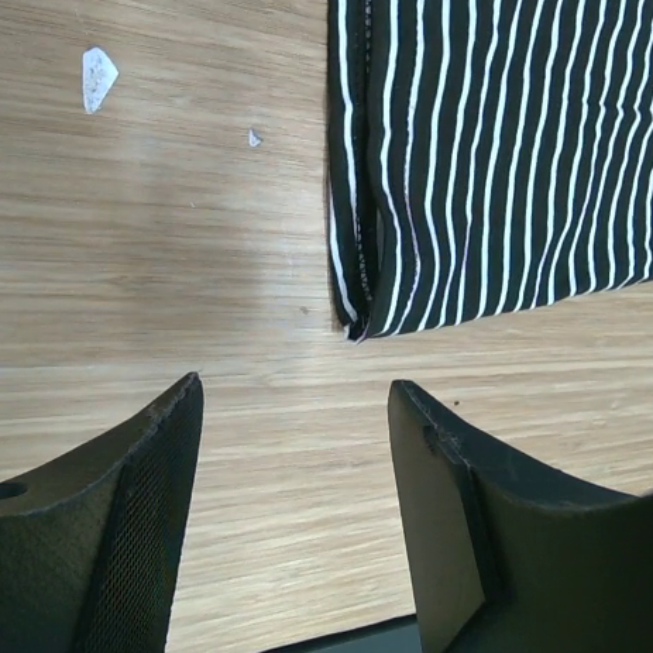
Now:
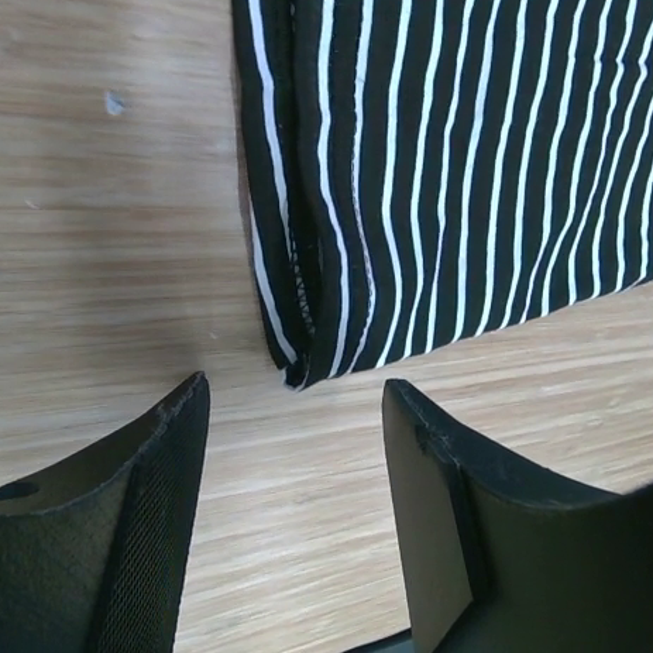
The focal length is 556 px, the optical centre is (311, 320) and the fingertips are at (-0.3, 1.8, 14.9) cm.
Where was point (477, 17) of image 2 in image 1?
[495, 68]
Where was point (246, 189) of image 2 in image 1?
[328, 184]
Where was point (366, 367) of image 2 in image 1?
[410, 330]
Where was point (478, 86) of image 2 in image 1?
[496, 118]
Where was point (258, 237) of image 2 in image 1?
[334, 219]
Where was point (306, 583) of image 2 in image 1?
[357, 544]
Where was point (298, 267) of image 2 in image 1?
[361, 245]
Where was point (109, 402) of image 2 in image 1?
[225, 359]
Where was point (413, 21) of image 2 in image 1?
[450, 69]
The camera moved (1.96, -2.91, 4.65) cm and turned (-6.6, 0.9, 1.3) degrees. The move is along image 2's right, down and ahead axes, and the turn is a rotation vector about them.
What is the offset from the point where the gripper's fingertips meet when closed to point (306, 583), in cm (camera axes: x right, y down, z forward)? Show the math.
Match in image 1: (357, 544)
Lens distortion: small
Corrected for the turn = (357, 544) rotated by (6.6, -0.9, -1.3) degrees = (351, 471)
Disparity in y = 471 - 583 = -112 px
Pixels from centre = 471 - 320 = 151 px
Depth = (focal length * move down - pixels from centre * move ahead) / disparity = (556 * (-2.91) - 151 * 4.65) / (-112) = (-1617.96 - 702.15) / (-112) = -2320.11 / (-112) = 20.7 cm
Right of the camera = (x - centre x) * depth / focal length = (306 - 311) * 20.7 / 556 = -0.2 cm
Down from the camera = (y - centre y) * depth / focal length = (583 - 320) * 20.7 / 556 = 9.8 cm
From the fingertips = (right, down, depth) - fingertips = (-0.2, 9.8, 20.7) - (-0.3, 1.8, 14.9) = (0.1, 8.0, 5.8) cm
Between the fingers? no
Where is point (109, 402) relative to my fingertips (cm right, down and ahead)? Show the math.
Match in image 1: (225, 359)
Lens distortion: small
Corrected for the turn = (225, 359) rotated by (6.6, -0.9, -1.3) degrees = (216, 297)
Disparity in x = 216 - 109 = 107 px
Pixels from centre = 216 - 311 = -95 px
Depth = (focal length * move right - pixels from centre * move ahead) / disparity = (556 * 1.96 - (-95) * 4.65) / 107 = (1089.76 - (-441.75)) / 107 = 1531.51 / 107 = 14.3 cm
Right of the camera = (x - centre x) * depth / focal length = (109 - 311) * 14.3 / 556 = -5.2 cm
Down from the camera = (y - centre y) * depth / focal length = (402 - 320) * 14.3 / 556 = 2.1 cm
From the fingertips = (right, down, depth) - fingertips = (-5.2, 2.1, 14.3) - (-0.3, 1.8, 14.9) = (-4.9, 0.3, -0.6) cm
Between the fingers? maybe
